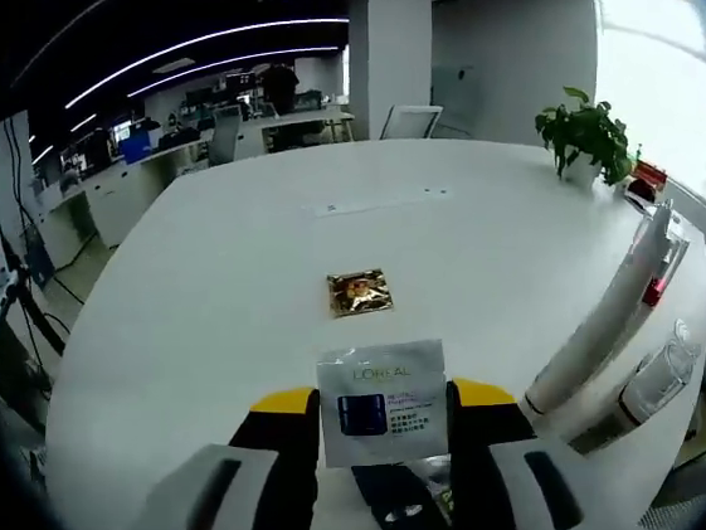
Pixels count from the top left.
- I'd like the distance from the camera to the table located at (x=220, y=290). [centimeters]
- 30.2 centimeters.
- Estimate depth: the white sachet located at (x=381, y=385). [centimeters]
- 11.1 centimeters.
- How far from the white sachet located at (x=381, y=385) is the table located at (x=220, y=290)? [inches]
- 10.3 inches.
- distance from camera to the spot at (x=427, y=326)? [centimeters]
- 24.4 centimeters.
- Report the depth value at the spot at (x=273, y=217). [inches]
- 17.7 inches.
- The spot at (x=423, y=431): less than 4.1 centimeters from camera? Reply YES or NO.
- NO.
